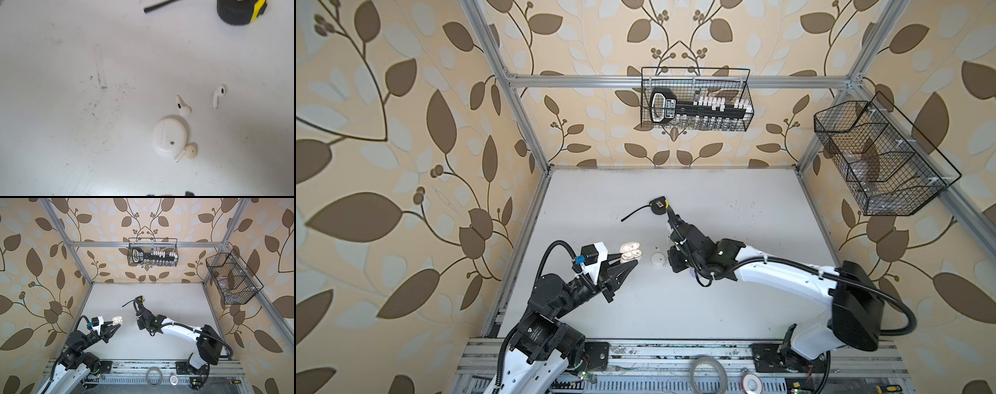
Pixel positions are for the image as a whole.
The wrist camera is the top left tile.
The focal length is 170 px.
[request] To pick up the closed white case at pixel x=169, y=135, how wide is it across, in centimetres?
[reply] Around 4.8 cm across.
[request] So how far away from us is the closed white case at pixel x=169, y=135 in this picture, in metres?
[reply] About 0.228 m from the camera.
